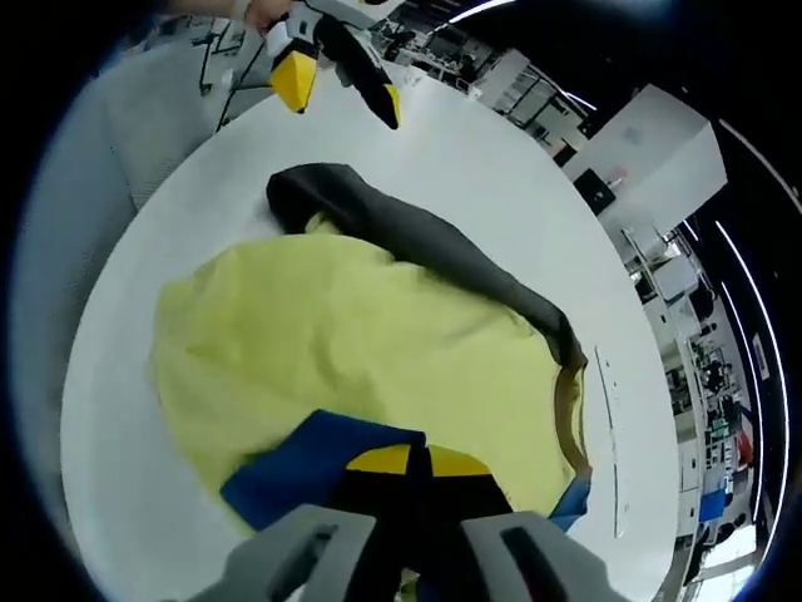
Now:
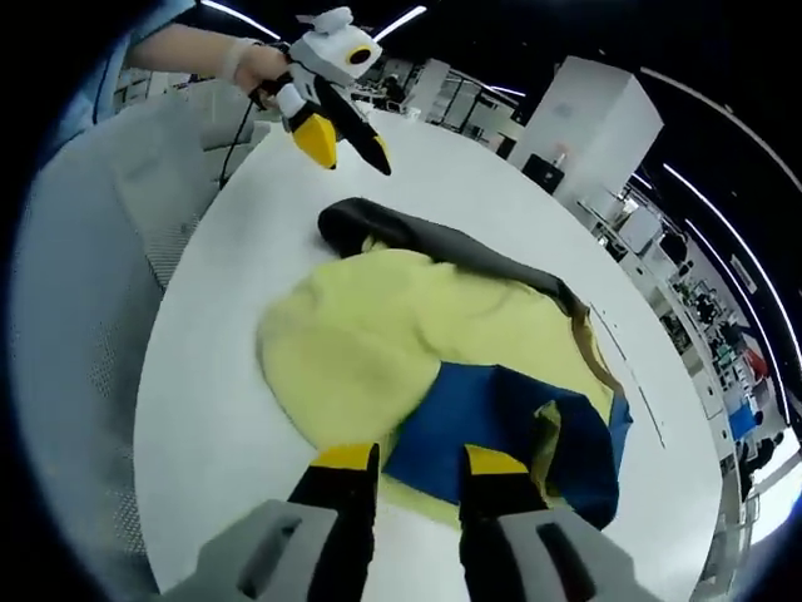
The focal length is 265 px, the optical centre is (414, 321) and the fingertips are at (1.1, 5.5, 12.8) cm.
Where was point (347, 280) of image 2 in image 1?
[257, 267]
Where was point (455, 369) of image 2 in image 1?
[329, 421]
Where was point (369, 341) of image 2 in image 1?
[236, 358]
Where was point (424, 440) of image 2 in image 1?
[264, 485]
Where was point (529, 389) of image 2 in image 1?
[425, 459]
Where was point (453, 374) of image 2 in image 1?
[322, 427]
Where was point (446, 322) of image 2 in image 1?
[375, 344]
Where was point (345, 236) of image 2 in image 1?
[290, 209]
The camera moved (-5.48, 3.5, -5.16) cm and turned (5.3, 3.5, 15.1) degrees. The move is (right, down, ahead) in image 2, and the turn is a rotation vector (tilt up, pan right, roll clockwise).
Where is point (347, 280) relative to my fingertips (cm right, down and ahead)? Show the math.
In image 1: (257, 267)
Lens distortion: too large to triangulate
Depth ≈ 18.0 cm
Right of the camera ≈ -4.7 cm
Down from the camera ≈ -2.9 cm
Offset = (right, down, depth) - fingertips = (-4.7, -2.9, 18.0) - (1.1, 5.5, 12.8) = (-5.8, -8.4, 5.2) cm
Would the fingertips close on that exact spot? no
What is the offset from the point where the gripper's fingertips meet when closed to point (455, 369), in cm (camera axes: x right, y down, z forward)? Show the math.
In image 1: (329, 421)
Lens distortion: small
Without the rotation = (329, 421) rotated by (-5.3, -3.5, -15.1) degrees = (341, 475)
Shift in x = 341 - 455 = -114 px
Pixels from centre = 341 - 414 = -73 px
Depth = (focal length · move right - pixels from centre · move ahead) / shift = (265 · (-5.48) - (-73) · (-5.16)) / (-114) = (-1452.2 - 376.68) / (-114) = -1828.88 / (-114) = 16.0 cm
Right of the camera = (x - centre x) · depth / focal length = (455 - 414) · 16.0 / 265 = 2.5 cm
Down from the camera = (y - centre y) · depth / focal length = (369 - 321) · 16.0 / 265 = 2.9 cm
Offset = (right, down, depth) - fingertips = (2.5, 2.9, 16.0) - (1.1, 5.5, 12.8) = (1.4, -2.6, 3.2) cm
Would the fingertips close on that exact spot? no
